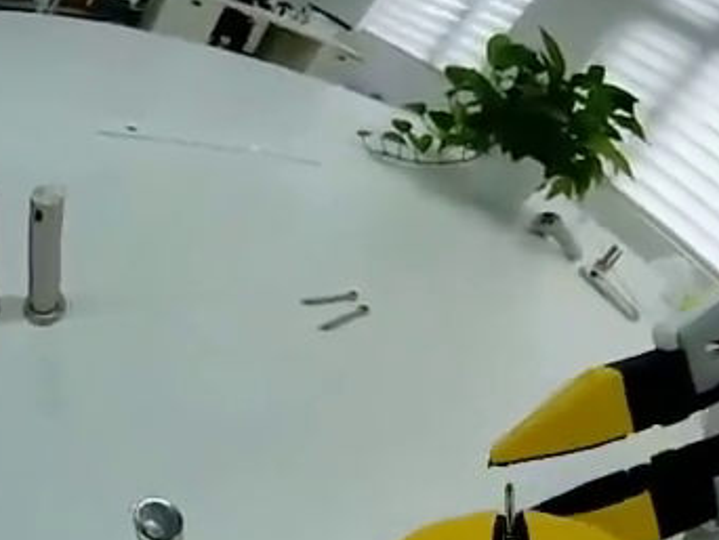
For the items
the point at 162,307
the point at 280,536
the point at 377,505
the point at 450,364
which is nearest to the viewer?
the point at 280,536

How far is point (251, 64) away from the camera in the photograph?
945 millimetres

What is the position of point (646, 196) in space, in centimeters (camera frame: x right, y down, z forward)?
(151.5, -44.6, 203.4)

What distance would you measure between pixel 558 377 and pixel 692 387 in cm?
30.4

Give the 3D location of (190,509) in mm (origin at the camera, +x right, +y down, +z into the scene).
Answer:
(-77, 92, 156)

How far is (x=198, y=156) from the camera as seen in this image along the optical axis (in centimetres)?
42.9

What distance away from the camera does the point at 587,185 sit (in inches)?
31.01

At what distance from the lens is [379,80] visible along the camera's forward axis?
11.717 ft

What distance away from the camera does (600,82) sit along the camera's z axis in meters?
0.71

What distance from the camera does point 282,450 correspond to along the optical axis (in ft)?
0.66

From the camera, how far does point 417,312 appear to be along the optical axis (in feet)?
1.22

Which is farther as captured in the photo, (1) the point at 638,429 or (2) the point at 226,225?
(2) the point at 226,225

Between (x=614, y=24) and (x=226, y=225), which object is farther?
(x=614, y=24)

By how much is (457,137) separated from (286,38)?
315.0 cm

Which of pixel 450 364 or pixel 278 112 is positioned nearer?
pixel 450 364

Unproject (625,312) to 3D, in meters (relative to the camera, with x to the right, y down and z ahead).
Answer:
(0.492, 0.073, 0.722)

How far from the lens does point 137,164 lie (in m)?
0.36

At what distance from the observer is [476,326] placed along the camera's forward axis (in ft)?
1.30

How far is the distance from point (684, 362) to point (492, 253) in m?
0.51

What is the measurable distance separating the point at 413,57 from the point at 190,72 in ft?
10.07

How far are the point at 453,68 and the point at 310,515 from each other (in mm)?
821

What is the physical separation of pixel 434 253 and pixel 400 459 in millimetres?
306

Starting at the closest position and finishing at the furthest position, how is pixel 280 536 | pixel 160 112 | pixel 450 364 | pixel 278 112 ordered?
pixel 280 536
pixel 450 364
pixel 160 112
pixel 278 112
